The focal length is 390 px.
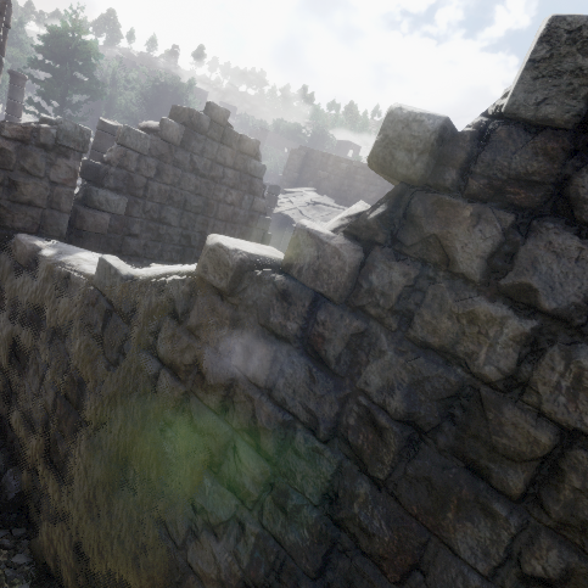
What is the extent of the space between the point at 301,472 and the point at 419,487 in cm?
77

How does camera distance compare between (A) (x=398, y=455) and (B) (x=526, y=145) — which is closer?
(B) (x=526, y=145)

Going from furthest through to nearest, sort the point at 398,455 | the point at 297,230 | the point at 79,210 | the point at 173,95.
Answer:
1. the point at 173,95
2. the point at 79,210
3. the point at 297,230
4. the point at 398,455

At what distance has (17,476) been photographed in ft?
15.9

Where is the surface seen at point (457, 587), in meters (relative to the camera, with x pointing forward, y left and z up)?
(2.02, -0.81, -1.47)

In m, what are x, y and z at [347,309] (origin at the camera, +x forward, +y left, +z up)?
(2.42, -0.32, -0.10)

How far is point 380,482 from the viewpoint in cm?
227

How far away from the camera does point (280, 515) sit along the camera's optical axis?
266cm

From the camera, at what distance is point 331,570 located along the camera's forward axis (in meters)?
2.43

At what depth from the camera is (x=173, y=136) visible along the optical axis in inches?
297

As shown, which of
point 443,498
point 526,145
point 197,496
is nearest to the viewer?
point 526,145

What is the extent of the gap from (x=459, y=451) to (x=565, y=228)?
3.81 feet

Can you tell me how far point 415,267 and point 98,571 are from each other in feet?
13.6

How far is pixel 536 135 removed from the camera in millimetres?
1877

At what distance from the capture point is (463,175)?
2.06 metres

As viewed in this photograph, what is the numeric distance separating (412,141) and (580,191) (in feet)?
2.63

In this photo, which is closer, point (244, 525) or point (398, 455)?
point (398, 455)

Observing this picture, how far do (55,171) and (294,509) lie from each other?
5.99m

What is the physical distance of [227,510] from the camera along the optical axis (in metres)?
2.92

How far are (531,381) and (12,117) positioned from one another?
1739 centimetres

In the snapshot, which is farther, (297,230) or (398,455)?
(297,230)

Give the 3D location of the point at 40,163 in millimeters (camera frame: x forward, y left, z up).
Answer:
(5644, 3857, 1983)

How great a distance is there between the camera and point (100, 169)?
7.14 m
